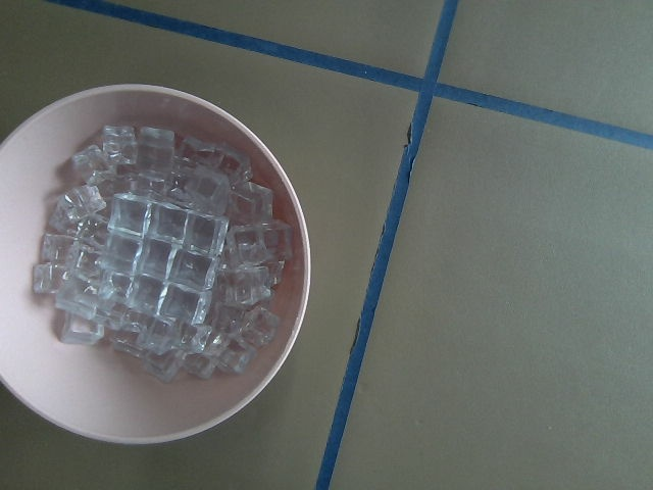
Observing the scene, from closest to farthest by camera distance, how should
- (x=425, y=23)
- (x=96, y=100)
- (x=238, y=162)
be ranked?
(x=96, y=100)
(x=238, y=162)
(x=425, y=23)

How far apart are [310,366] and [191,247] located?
128 millimetres

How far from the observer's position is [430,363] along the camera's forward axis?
353 mm

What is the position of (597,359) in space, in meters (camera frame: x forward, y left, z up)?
(0.348, -0.199, -0.086)

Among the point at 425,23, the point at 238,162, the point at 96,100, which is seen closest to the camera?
the point at 96,100

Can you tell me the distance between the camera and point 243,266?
0.307m

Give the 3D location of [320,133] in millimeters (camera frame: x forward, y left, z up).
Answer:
(350, 5, 82)

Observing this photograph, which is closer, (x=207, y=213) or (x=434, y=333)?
(x=207, y=213)

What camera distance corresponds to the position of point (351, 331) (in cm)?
35.4

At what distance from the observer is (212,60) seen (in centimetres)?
35.3

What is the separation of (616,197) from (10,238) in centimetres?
41.5

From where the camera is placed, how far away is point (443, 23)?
13.57 inches

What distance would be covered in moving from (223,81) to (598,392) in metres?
0.362

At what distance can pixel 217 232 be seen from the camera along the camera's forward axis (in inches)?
11.95

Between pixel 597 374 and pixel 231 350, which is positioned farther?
pixel 597 374

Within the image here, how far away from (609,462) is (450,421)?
0.122 m

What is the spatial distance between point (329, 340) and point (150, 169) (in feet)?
0.572

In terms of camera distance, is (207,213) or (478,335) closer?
(207,213)

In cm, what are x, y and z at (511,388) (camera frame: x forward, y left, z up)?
(35.1, -13.7, -10.8)

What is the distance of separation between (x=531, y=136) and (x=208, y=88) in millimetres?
241

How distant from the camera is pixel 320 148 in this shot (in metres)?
0.351

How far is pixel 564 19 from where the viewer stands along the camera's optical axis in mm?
341

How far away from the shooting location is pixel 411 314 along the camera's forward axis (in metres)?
0.352
